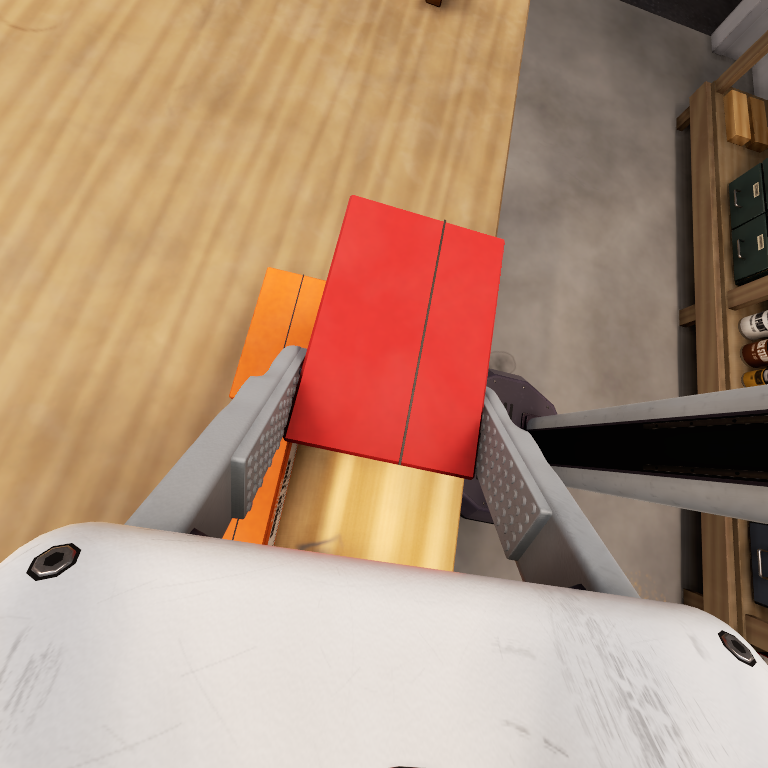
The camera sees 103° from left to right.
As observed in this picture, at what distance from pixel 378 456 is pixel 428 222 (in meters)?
0.105

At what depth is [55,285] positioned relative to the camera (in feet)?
0.985

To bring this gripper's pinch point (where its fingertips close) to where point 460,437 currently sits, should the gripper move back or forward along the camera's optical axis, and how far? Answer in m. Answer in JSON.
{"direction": "back", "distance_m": 0.027}

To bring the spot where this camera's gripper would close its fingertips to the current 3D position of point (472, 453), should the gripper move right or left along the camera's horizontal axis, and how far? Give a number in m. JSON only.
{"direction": "right", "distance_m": 0.032}

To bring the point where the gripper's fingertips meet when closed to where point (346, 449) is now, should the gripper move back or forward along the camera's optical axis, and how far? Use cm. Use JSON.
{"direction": "back", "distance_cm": 3.5}

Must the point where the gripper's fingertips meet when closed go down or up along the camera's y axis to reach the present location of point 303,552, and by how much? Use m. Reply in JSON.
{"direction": "down", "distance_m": 0.026}

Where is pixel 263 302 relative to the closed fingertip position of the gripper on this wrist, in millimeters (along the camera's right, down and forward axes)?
(-97, -63, 94)

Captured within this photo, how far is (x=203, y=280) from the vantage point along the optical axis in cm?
32.2

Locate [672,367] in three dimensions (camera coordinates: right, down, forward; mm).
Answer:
(1402, -80, 1480)

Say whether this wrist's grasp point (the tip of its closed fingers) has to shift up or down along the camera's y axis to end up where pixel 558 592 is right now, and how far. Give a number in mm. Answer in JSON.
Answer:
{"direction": "down", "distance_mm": 34}

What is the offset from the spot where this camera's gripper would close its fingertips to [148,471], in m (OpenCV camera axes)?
(-0.219, 0.081, 0.134)

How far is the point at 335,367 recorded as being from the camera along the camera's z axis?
0.384ft

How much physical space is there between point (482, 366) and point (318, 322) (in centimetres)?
6.9

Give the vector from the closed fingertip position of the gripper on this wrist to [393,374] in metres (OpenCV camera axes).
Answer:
(0.002, -0.003, -0.026)

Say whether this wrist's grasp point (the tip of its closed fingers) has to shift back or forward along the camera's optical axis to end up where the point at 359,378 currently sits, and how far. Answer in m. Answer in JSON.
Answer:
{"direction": "back", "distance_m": 0.029}

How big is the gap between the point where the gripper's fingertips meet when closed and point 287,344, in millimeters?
122

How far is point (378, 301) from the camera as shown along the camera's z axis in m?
0.125

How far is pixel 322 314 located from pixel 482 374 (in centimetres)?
6.9

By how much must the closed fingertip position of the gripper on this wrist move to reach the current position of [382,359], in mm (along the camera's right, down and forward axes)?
(-3, -9, -26)

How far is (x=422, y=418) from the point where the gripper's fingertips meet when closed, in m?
0.034
